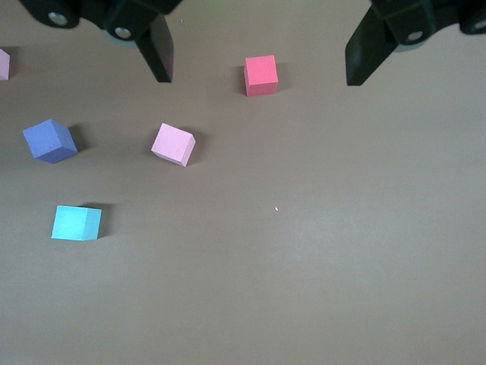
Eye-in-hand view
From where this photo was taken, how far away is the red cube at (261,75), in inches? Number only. 23.6
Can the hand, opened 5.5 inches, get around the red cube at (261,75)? Yes.
